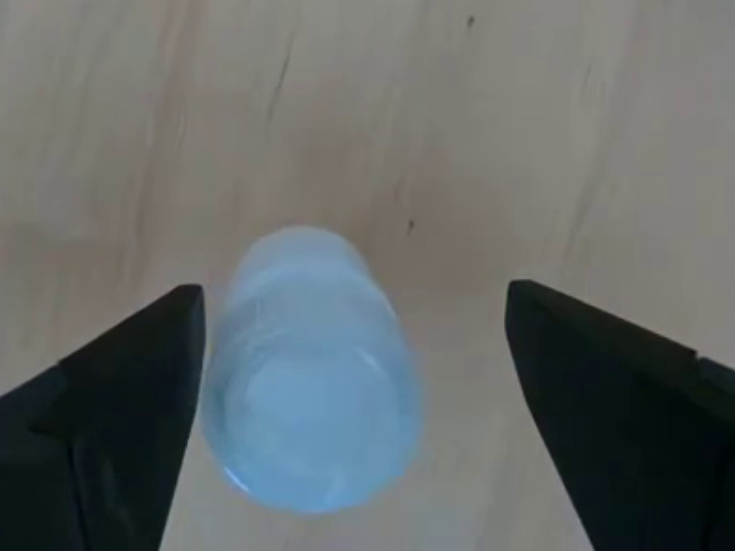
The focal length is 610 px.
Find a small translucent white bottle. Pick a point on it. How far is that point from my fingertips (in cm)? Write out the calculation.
Where the fingertips would meet: at (364, 312), depth: about 10.9 cm
Small translucent white bottle: at (315, 375), depth: about 8.7 cm
Ahead = object depth - fingertip depth = 8.7 - 10.9 = -2.2 cm
Right of the fingertips: about -0.9 cm
Down from the fingertips: about 0.5 cm
Straight-line distance = sqrt(ahead^2 + right^2 + down^2) = sqrt((-2.2)^2 + (-0.9)^2 + 0.5^2) = 2.4 cm
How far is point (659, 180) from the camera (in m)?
0.139
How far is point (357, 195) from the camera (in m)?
0.139
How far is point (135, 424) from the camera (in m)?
0.073
